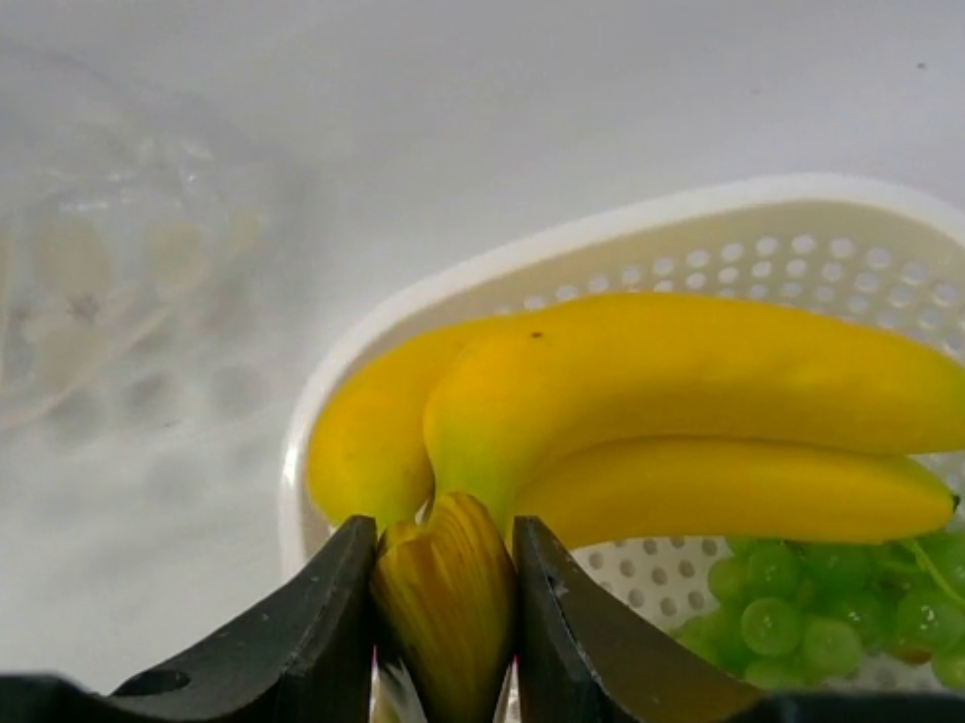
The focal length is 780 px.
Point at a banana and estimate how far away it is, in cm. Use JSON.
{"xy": [657, 484], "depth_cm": 19.6}
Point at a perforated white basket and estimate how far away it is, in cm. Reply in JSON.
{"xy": [873, 253], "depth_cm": 25.1}
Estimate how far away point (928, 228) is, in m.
0.232
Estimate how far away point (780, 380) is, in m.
0.195
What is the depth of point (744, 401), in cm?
19.5
